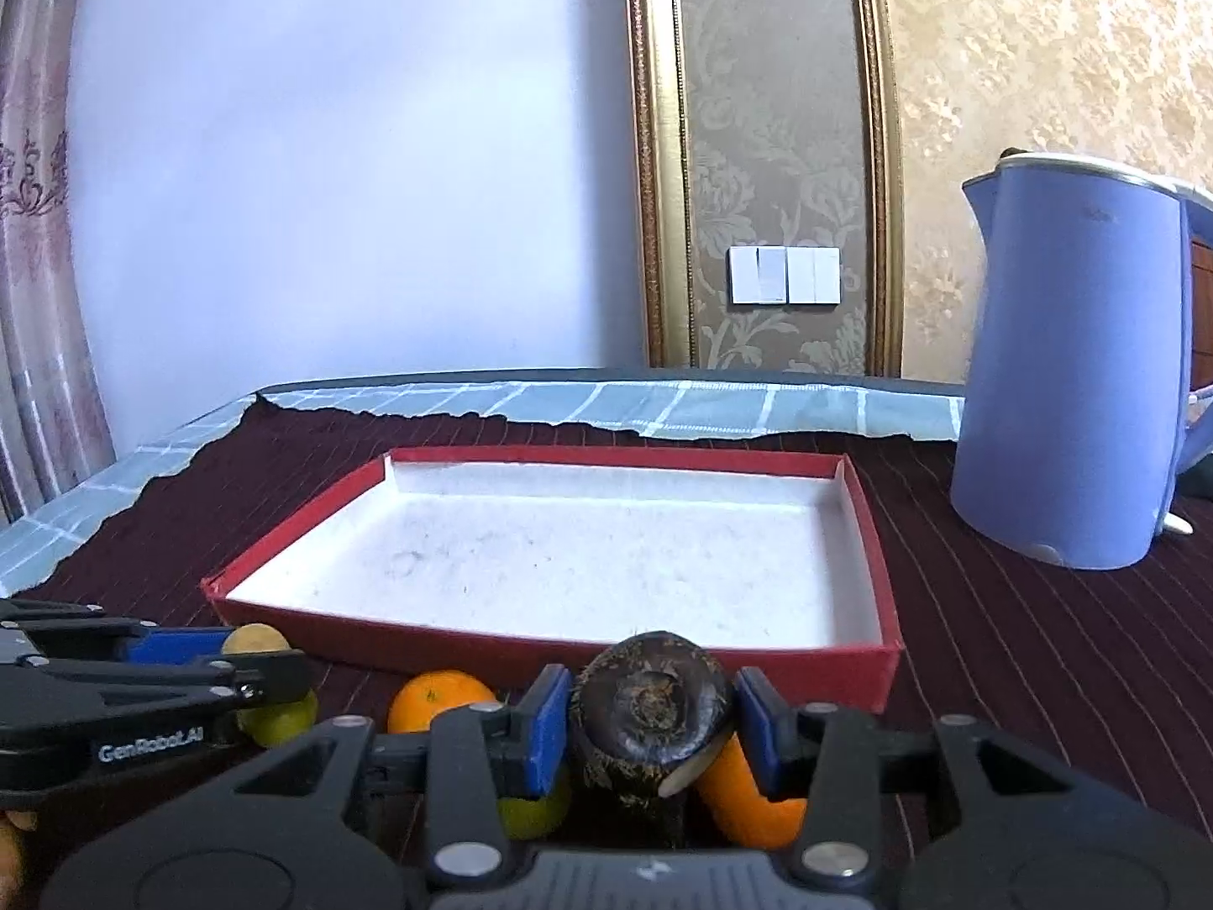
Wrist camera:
If x increases rightward in the image, is the image x of the blue kettle minus the image x of the orange located at column 412, row 697 positive or negative?
Positive

To bring the camera into contact with one of the blue kettle or the dark hairy round fruit located at column 651, row 701, which needs less travel?
The dark hairy round fruit

If the camera moved only as far as the blue kettle is away, would it still fall short of the dark hairy round fruit located at column 651, row 701?
No

With a barrier placed midway between the blue kettle and the dark hairy round fruit located at column 651, row 701, which side of it in the image, left or right, would the arm reach to grab the dark hairy round fruit located at column 651, row 701?
Left

To centre the orange located at column 412, row 697 in the next shot, should the wrist yaw right or left?
Left

